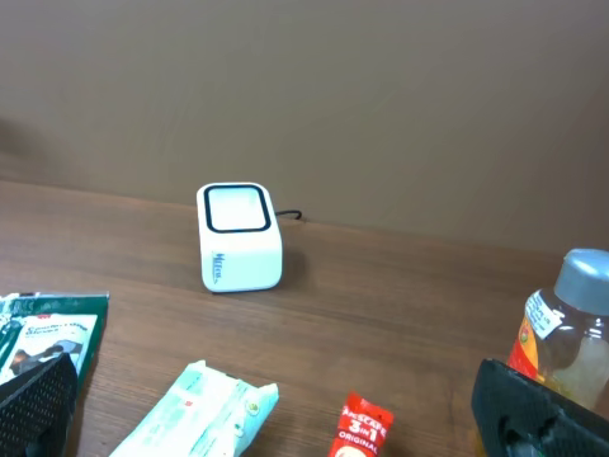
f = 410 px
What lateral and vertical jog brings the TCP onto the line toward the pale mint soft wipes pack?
0.045 meters to the left / 0.153 meters down
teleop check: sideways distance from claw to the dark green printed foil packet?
0.227 meters to the left
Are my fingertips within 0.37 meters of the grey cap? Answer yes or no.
Yes
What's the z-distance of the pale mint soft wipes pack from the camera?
0.276 meters
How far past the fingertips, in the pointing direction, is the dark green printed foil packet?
0.190 meters
